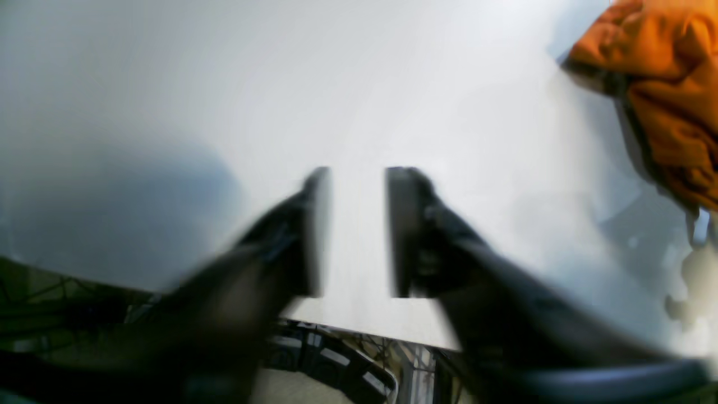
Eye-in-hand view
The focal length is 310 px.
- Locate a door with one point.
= can't see any door
- If I'm looking through this camera, how far away is the point at column 14, row 148 in cm?
= 19.3
- Give the pixel coordinates of the t-shirt.
= column 668, row 85
- Range to the point at column 595, row 163 in cm?
= 21.6
